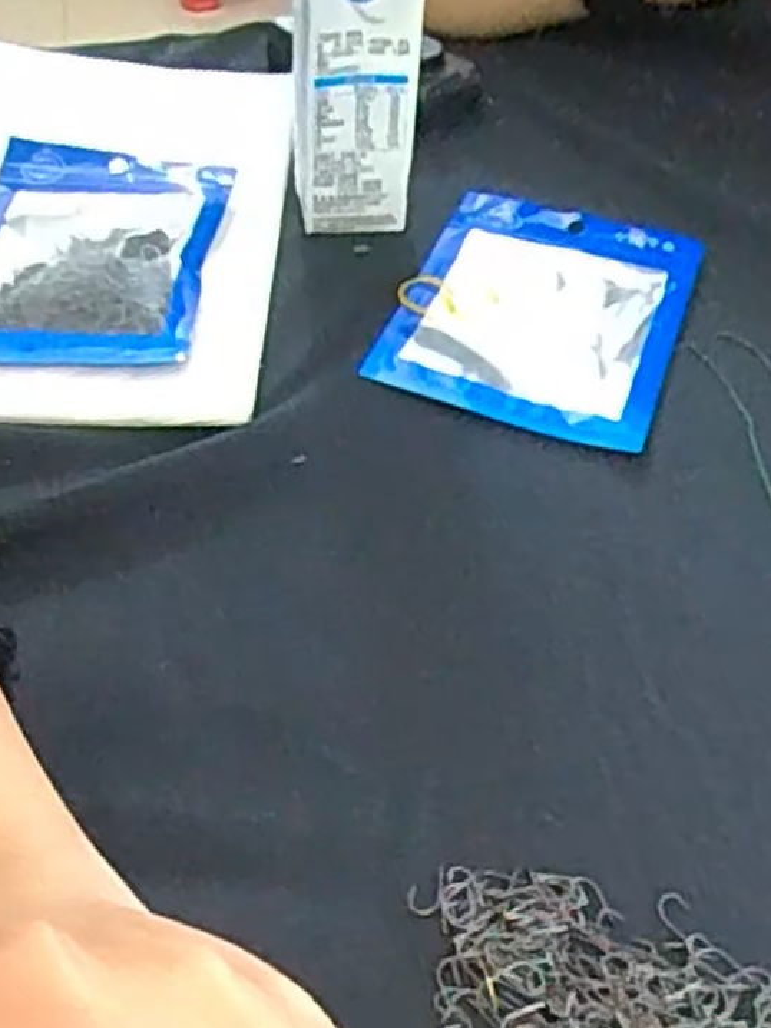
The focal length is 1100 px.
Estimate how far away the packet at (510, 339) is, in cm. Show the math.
Edges: (401, 285), (668, 368)
Physical size ≈ 10.5 cm
Size in pixels = sqrt((668 - 401)^2 + (368 - 285)^2) = 280 px
Depth = focal length * physical size / size in pixels = 1100 * 10.5 / 280 = 41.2 cm
